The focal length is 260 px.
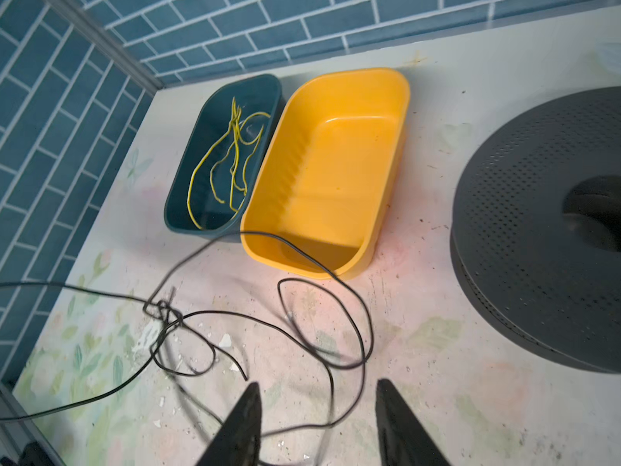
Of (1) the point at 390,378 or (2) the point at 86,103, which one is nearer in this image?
(1) the point at 390,378

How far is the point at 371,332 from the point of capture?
0.914ft

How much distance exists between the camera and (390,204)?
0.320 metres

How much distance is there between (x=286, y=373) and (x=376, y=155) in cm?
27.9

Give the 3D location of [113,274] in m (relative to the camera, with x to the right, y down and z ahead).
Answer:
(-0.386, 0.078, 0.518)

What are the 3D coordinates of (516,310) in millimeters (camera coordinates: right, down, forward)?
(146, 51, 181)

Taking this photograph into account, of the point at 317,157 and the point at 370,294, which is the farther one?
the point at 317,157

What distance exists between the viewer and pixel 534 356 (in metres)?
0.217

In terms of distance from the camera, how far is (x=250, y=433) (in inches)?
2.94

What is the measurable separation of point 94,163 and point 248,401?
80.0 cm

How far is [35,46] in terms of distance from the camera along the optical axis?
22.03 inches

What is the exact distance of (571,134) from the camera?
0.204 meters

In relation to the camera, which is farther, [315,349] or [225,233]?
[225,233]

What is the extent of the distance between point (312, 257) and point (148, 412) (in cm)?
31.7

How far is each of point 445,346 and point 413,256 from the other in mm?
90

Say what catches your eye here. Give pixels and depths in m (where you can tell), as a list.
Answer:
- cord [166, 312]
- perforated dark spool [541, 242]: 0.188 m

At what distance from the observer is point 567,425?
0.194 meters

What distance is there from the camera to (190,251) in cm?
44.5
